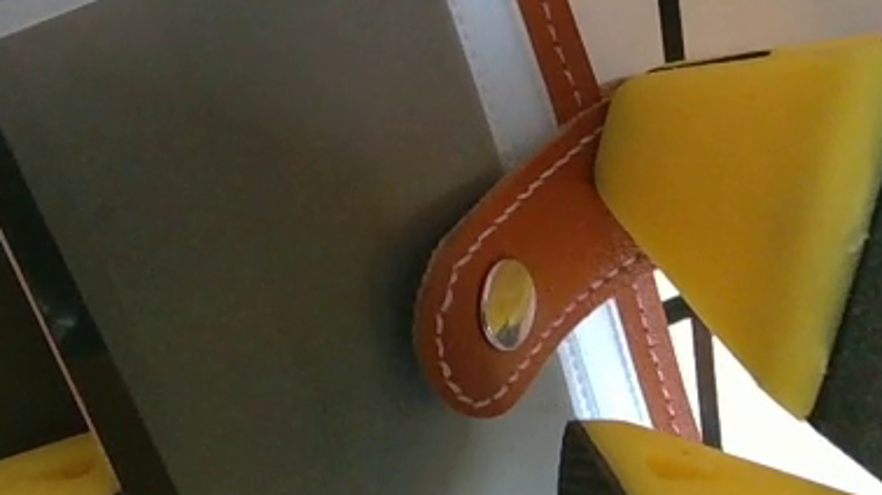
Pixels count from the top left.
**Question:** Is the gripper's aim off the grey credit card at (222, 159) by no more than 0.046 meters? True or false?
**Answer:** true

